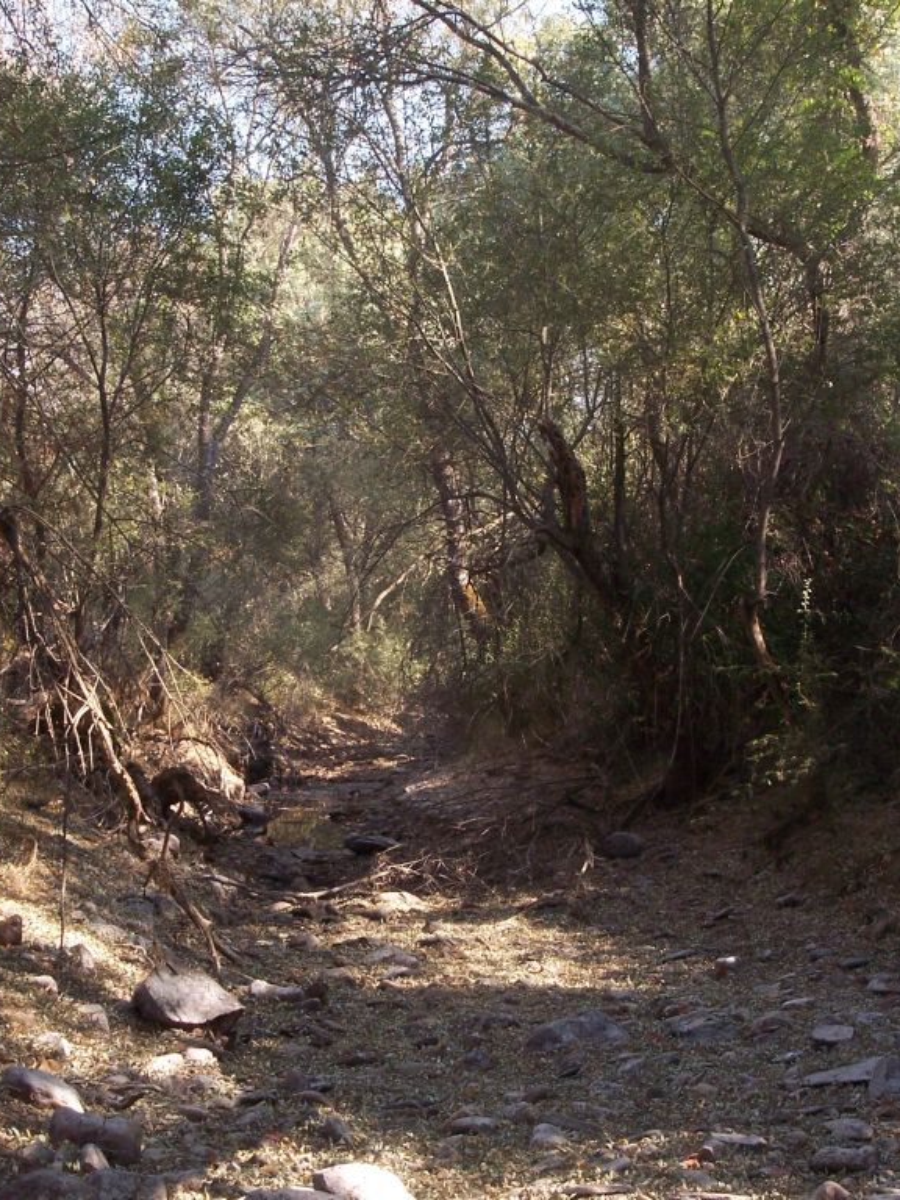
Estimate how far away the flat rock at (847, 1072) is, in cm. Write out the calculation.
Edges: (801, 1084), (881, 1062)
Physical size ~ 33.7 cm
Size in pixels = sqrt((881 - 801)**2 + (1084 - 1062)**2) = 83 px
Focal length ~ 1390 px
Depth = focal length * physical size / size in pixels = 1390 * 33.7 / 83 = 564.4 cm
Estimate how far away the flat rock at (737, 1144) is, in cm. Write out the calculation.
Edges: (698, 1152), (767, 1140)
Physical size ~ 24.7 cm
Size in pixels = sqrt((767 - 698)**2 + (1152 - 1140)**2) = 70 px
Depth = focal length * physical size / size in pixels = 1390 * 24.7 / 70 = 490.5 cm
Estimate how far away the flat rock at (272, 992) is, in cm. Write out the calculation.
Edges: (247, 990), (304, 992)
Physical size ~ 32.5 cm
Size in pixels = sqrt((304 - 247)**2 + (992 - 990)**2) = 57 px
Depth = focal length * physical size / size in pixels = 1390 * 32.5 / 57 = 792.5 cm
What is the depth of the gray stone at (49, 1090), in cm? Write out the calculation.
Edges: (2, 1080), (81, 1097)
Physical size ~ 31.7 cm
Size in pixels = sqrt((81 - 2)**2 + (1097 - 1080)**2) = 81 px
Depth = focal length * physical size / size in pixels = 1390 * 31.7 / 81 = 544.0 cm
